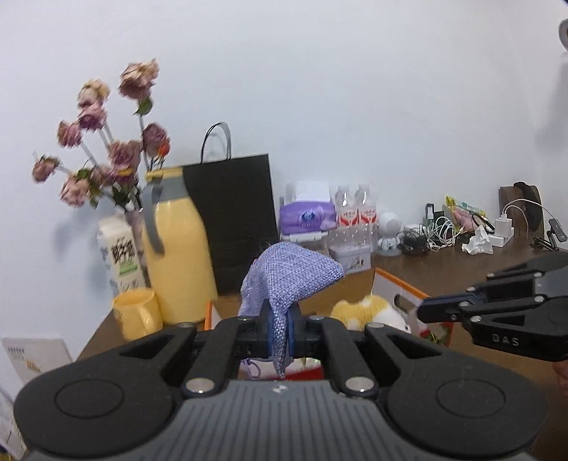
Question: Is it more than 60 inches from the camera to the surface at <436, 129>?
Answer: No

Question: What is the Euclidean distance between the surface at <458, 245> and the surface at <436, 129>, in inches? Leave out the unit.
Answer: 16.8

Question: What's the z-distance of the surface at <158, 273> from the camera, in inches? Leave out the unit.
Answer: 19.2

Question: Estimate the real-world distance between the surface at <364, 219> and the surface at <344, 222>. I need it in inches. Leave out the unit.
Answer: 2.6

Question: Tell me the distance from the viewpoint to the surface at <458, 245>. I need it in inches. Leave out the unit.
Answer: 30.9

